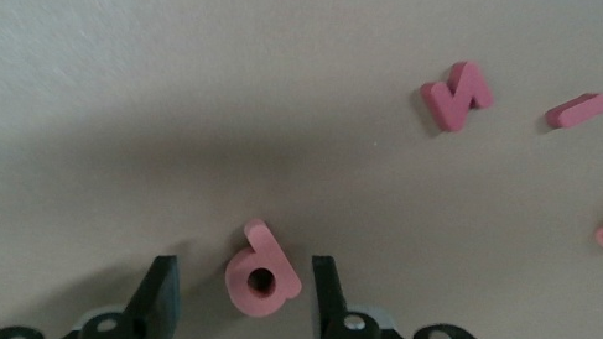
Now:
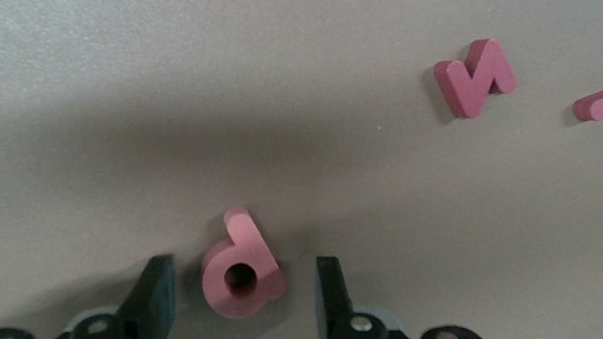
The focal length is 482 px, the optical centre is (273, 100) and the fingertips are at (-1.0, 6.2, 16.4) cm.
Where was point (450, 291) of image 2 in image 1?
[444, 286]
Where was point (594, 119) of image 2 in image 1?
[564, 126]
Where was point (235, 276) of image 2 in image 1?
[256, 280]
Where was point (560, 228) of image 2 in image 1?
[539, 224]
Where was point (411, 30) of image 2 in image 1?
[399, 57]
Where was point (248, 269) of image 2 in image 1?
[267, 273]
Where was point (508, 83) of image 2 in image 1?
[485, 99]
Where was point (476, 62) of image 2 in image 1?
[456, 82]
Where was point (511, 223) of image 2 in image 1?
[496, 222]
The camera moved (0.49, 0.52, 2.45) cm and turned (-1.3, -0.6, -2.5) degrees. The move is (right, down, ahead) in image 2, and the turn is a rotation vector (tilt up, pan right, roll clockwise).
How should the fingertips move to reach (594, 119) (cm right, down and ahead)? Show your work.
Match in image 1: (564, 126)
Lens distortion: small
With the camera's turn undone = (564, 126) rotated by (1.3, 0.6, 2.5) degrees = (569, 128)
Parallax in x = 569 - 594 = -25 px
Pixels from centre = 569 - 273 = 296 px
Depth = (focal length * move right - pixels from centre * move ahead) / parallax = (482 * 0.49 - 296 * 2.45) / (-25) = (236.18 - 725.2) / (-25) = -489.02 / (-25) = 19.6 cm
Right of the camera = (x - centre x) * depth / focal length = (594 - 273) * 19.6 / 482 = 13.1 cm
Down from the camera = (y - centre y) * depth / focal length = (119 - 100) * 19.6 / 482 = 0.8 cm
Offset = (right, down, depth) - fingertips = (13.1, 0.8, 19.6) - (-1.0, 6.2, 16.4) = (14.1, -5.4, 3.2) cm
Between the fingers? no
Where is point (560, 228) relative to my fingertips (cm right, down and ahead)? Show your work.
Match in image 1: (539, 224)
Lens distortion: small
With the camera's turn undone = (539, 224) rotated by (1.3, 0.6, 2.5) degrees = (539, 225)
Parallax in x = 539 - 560 = -21 px
Pixels from centre = 539 - 273 = 266 px
Depth = (focal length * move right - pixels from centre * move ahead) / parallax = (482 * 0.49 - 266 * 2.45) / (-21) = (236.18 - 651.7) / (-21) = -415.52 / (-21) = 19.8 cm
Right of the camera = (x - centre x) * depth / focal length = (560 - 273) * 19.8 / 482 = 11.8 cm
Down from the camera = (y - centre y) * depth / focal length = (228 - 100) * 19.8 / 482 = 5.3 cm
Offset = (right, down, depth) - fingertips = (11.8, 5.3, 19.8) - (-1.0, 6.2, 16.4) = (12.8, -0.9, 3.4) cm
Between the fingers? no
